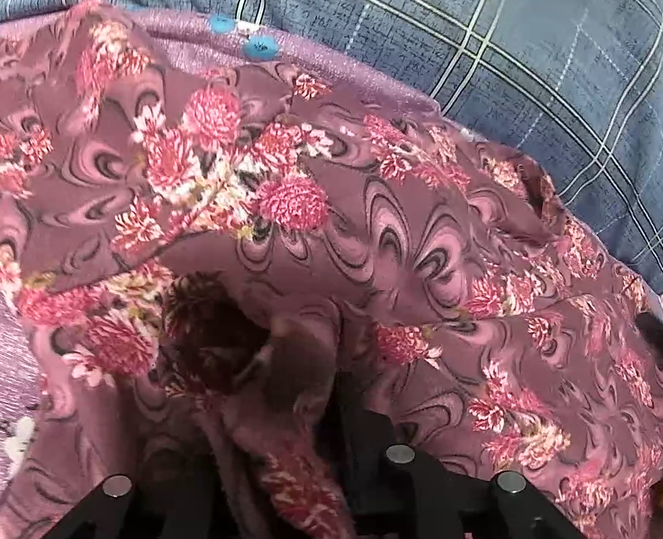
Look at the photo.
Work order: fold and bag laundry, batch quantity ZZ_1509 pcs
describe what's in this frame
A black gripper is at a crumpled mauve cloth printed with pink flowers and swirls, with shiny purple fabric and blue plaid fabric beneath and behind it.
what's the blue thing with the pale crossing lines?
It's a piece of plaid fabric, possibly a bed sheet.
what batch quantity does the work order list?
ZZ_1509 pcs
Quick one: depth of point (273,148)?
About 5 inches.
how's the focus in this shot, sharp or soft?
A bit soft
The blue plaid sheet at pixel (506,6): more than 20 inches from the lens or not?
No.
